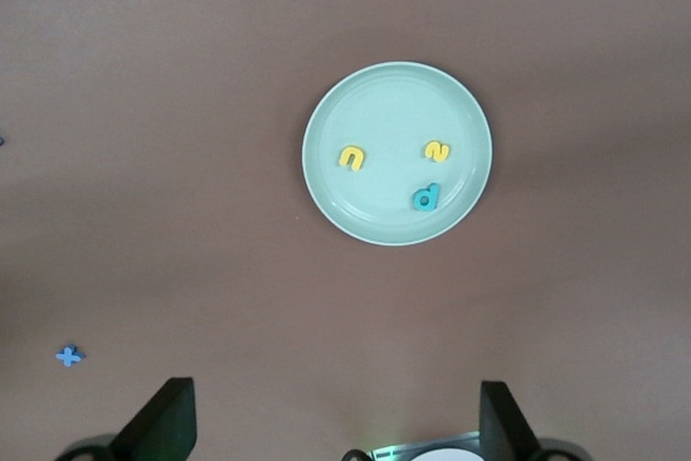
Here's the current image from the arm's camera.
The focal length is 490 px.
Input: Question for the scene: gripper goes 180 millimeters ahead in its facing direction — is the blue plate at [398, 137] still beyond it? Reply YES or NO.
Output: YES.
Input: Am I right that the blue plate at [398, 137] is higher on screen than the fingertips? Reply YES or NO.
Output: YES.
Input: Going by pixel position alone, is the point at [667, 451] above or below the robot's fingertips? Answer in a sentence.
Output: The point at [667, 451] appears below the robot's fingertips in the picture.
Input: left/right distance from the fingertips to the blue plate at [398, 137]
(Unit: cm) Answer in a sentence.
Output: The side-to-side move that centers the gripper on the blue plate at [398, 137] is 4.0 centimeters right.
